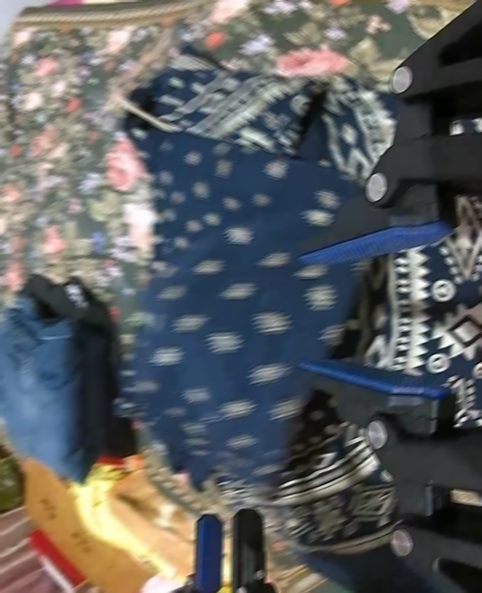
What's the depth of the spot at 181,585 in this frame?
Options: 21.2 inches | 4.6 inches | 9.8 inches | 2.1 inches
21.2 inches

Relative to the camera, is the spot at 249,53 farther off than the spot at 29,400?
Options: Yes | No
No

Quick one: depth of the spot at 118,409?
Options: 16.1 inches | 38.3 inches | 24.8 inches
16.1 inches

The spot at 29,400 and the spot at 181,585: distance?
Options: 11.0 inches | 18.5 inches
18.5 inches

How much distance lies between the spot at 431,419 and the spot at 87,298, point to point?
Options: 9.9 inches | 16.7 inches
16.7 inches

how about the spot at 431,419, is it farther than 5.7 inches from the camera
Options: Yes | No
No

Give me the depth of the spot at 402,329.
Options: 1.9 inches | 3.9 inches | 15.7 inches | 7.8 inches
7.8 inches

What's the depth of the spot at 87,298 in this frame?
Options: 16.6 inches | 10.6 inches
16.6 inches

